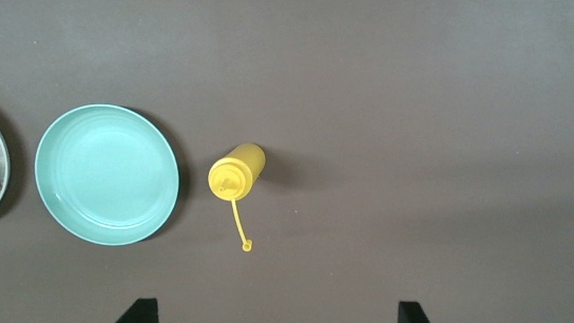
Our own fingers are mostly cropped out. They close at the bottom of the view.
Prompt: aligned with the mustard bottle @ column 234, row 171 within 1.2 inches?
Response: no

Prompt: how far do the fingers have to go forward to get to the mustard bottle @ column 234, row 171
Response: 10.5 inches

